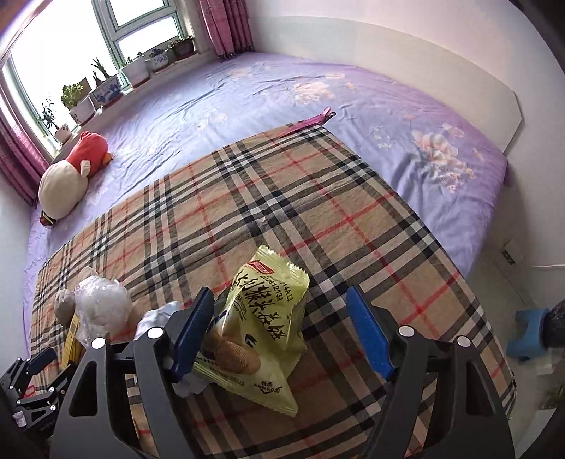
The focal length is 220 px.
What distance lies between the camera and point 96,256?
0.630 feet

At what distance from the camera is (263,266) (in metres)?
0.116

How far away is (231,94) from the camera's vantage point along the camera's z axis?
90.3 cm

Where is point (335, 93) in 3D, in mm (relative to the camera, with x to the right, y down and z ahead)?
(223, -582, 755)

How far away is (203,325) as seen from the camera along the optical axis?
3.41 inches

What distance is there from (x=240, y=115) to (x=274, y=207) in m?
0.744

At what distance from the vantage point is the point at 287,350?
4.13 inches

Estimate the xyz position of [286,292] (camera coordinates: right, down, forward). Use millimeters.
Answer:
(2, 31, 110)

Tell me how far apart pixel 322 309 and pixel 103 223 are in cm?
29.4

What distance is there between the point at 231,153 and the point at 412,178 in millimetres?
473

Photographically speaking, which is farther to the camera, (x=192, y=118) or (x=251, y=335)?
(x=192, y=118)

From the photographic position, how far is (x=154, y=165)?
0.679 metres

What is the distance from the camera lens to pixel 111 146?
34.50 inches

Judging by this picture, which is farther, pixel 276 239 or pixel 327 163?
pixel 327 163

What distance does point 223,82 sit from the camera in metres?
1.020

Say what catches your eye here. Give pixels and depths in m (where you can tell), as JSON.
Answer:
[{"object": "yellow-green snack packet", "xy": [261, 325], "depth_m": 0.105}, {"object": "blue stool", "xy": [535, 333]}]

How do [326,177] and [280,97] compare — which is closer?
[326,177]

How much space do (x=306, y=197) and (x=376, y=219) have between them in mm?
61
